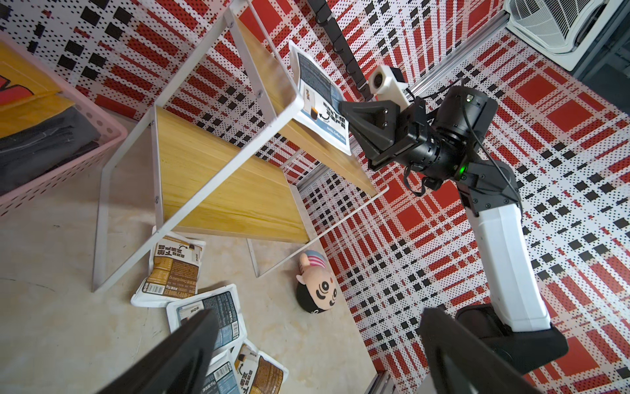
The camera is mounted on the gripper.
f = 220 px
The surface at <278, 273> has a depth from the camera of five hundred ninety-three millimetres.
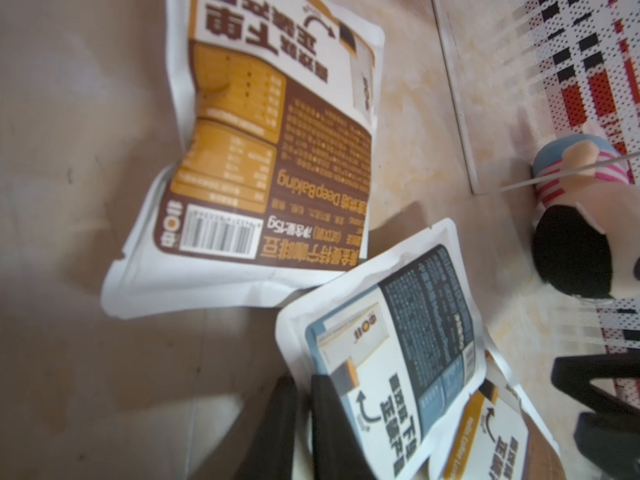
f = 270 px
The surface at <215, 406> has a depth from the camera of eighty-five millimetres.
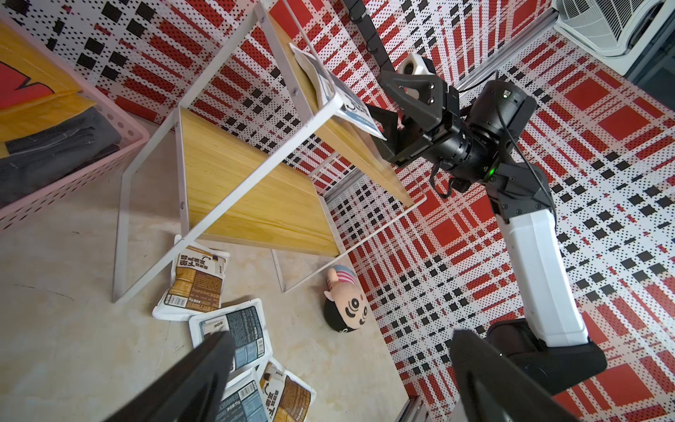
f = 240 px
The surface at <586, 338> has a depth from the camera of three hundred sixteen millimetres.
